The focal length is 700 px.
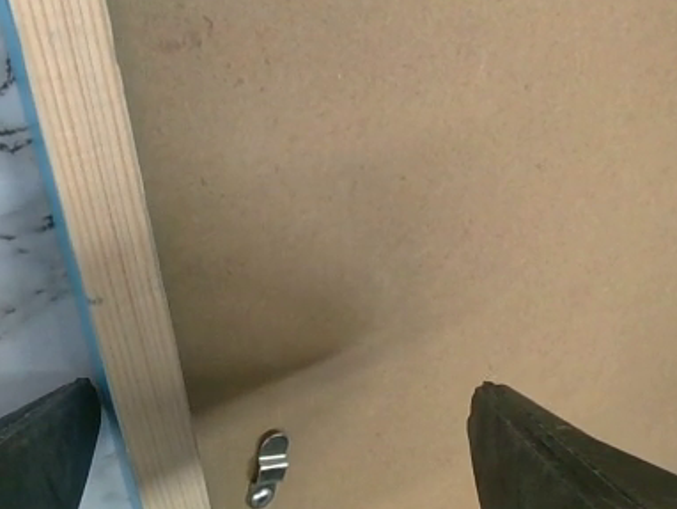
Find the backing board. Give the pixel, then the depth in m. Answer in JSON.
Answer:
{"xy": [486, 148], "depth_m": 0.173}

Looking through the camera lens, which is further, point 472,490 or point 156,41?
point 472,490

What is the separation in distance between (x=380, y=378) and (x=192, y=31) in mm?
98

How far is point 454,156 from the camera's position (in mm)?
169

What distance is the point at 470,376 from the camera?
0.199 metres

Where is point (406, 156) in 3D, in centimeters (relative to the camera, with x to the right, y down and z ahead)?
(1.5, -2.2, 16.2)

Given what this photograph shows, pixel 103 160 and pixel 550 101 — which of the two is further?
pixel 550 101

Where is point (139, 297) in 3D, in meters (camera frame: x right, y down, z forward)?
(-0.037, 0.008, 0.127)

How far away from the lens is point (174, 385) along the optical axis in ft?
0.448

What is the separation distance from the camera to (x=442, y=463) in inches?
8.13

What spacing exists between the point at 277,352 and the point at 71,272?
0.168 ft

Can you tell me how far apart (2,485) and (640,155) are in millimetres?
181

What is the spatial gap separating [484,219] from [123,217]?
96 millimetres

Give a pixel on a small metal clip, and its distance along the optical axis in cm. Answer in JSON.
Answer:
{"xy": [268, 469], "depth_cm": 17.3}

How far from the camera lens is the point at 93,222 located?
118mm

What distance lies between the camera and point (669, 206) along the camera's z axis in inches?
8.55

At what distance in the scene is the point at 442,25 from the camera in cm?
15.5

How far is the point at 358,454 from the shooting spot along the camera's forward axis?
0.188 m

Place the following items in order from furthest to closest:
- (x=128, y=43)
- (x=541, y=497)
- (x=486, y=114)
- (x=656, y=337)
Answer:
1. (x=656, y=337)
2. (x=486, y=114)
3. (x=128, y=43)
4. (x=541, y=497)
